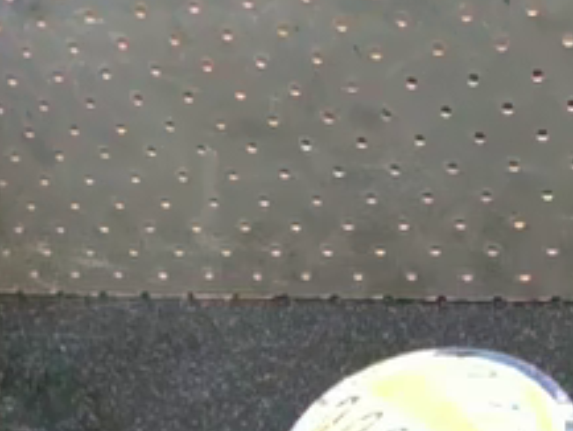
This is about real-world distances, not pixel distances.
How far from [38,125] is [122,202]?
0.054m

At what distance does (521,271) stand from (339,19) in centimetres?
13.3

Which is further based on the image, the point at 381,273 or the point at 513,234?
the point at 381,273

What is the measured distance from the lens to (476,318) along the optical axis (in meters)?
0.376

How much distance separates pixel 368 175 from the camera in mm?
379

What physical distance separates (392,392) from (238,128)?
0.512ft

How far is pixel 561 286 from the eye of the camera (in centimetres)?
36.6

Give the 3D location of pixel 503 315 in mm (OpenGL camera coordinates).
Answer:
(96, -44, -373)

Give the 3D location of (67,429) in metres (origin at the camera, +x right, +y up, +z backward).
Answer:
(-0.089, -0.090, -0.382)

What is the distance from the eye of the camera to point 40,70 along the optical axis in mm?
420

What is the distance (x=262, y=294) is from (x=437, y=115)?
13.3 cm

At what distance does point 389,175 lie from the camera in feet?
1.229

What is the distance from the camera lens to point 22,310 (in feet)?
1.563

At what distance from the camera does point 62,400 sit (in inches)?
15.81

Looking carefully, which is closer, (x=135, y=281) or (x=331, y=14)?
(x=331, y=14)

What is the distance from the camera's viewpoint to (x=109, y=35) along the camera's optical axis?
0.398 m

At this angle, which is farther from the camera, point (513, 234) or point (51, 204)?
point (51, 204)

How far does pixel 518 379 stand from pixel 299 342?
147 mm

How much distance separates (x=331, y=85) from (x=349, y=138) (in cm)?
2.4

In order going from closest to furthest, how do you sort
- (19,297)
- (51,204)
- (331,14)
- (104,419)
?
(331,14), (104,419), (51,204), (19,297)

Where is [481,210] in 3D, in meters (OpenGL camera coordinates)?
(0.085, 0.002, -0.365)

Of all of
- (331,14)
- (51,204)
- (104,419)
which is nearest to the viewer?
(331,14)

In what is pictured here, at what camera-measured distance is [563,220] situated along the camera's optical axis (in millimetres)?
352
